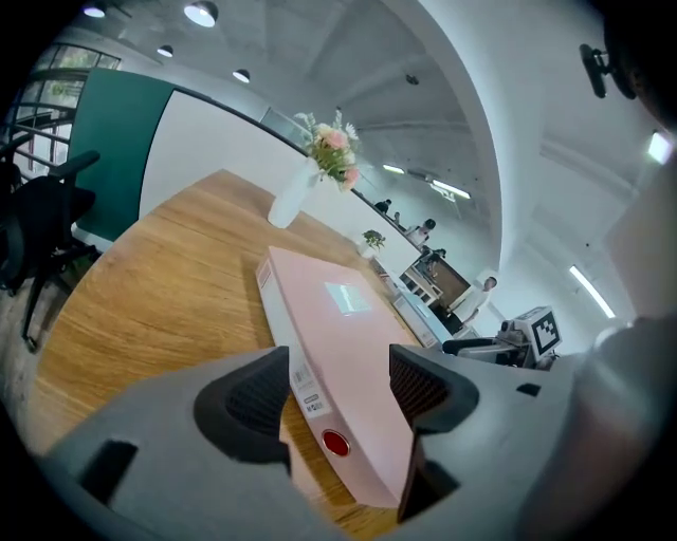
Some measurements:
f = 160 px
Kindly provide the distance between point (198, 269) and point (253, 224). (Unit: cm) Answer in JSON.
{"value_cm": 20.8}
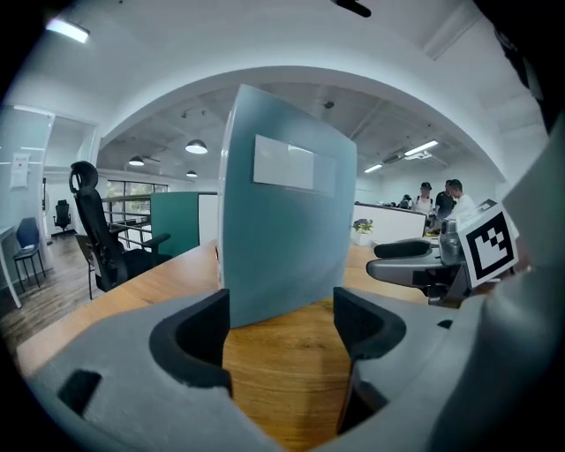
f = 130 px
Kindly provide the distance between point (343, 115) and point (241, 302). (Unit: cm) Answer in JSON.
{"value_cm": 422.6}
